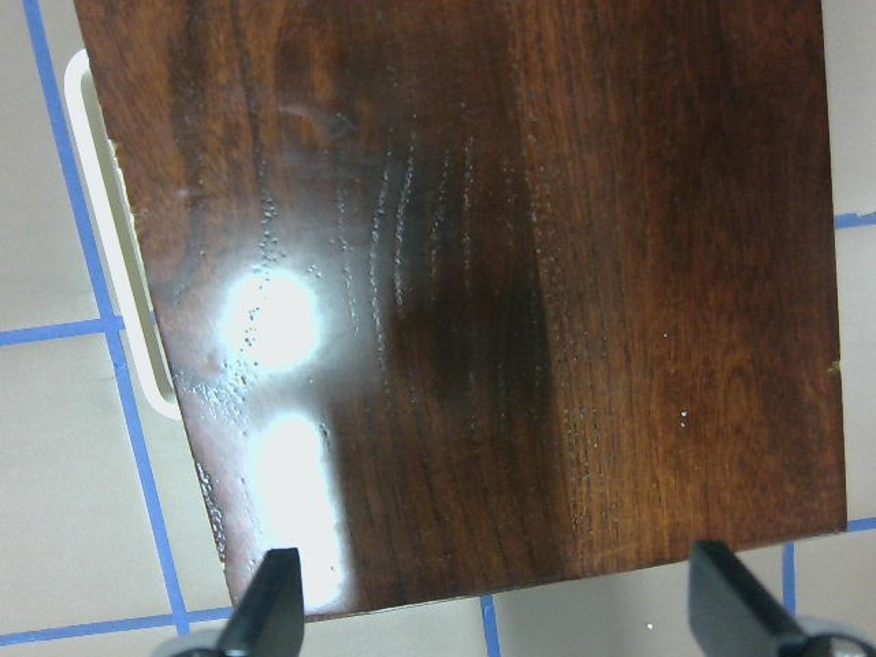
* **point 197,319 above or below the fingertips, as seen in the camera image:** above
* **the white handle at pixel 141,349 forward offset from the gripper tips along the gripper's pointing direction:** 17.8 cm
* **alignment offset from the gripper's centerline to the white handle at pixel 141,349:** left by 17.2 cm / up by 2.8 cm
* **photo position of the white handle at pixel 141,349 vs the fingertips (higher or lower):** higher
